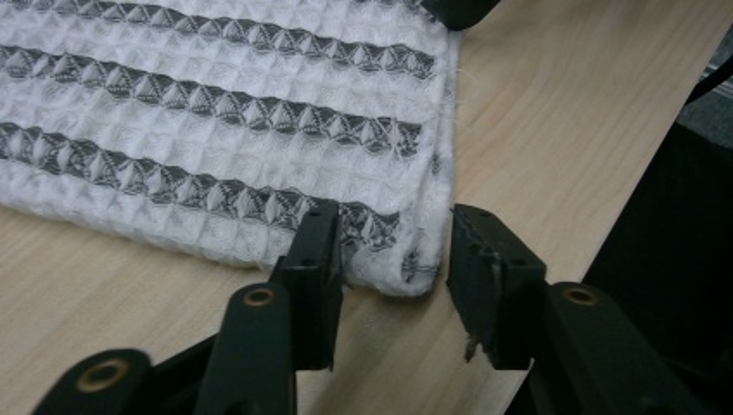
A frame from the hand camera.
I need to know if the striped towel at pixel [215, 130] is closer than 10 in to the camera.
yes

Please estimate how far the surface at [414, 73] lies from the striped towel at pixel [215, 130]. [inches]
2.9 in

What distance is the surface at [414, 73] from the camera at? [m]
0.140 m

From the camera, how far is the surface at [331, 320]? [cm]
7.5 cm

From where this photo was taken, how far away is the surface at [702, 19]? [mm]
152 mm

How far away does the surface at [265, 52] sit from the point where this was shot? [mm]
145 mm

